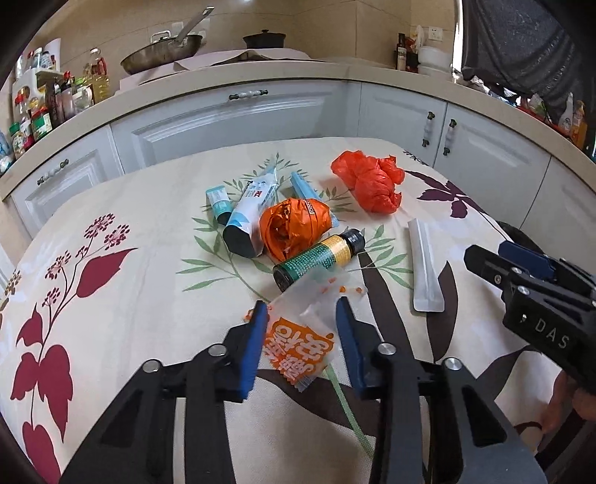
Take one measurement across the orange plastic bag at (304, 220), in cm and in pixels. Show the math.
Physical size ≈ 5.5 cm
Edge pixels: (262, 240), (329, 209)
Size in the image = sqrt((329 - 262)^2 + (240 - 209)^2) = 74 px
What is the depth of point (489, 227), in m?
0.205
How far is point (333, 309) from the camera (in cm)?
11.9
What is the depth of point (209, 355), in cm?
7.2
